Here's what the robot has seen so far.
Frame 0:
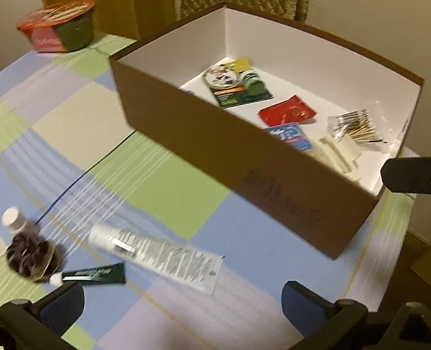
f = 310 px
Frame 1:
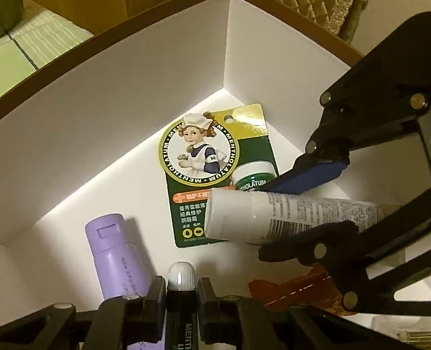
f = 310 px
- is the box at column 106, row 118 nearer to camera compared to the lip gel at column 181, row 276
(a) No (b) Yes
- (a) No
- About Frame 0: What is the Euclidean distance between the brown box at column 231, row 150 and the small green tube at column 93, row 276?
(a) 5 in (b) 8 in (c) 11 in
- (b) 8 in
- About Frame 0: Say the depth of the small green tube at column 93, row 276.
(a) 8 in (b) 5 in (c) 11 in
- (c) 11 in
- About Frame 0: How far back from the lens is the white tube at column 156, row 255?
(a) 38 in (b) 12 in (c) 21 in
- (b) 12 in
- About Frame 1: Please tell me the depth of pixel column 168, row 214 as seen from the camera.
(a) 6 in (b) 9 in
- (b) 9 in
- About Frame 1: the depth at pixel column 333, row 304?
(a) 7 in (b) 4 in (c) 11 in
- (a) 7 in
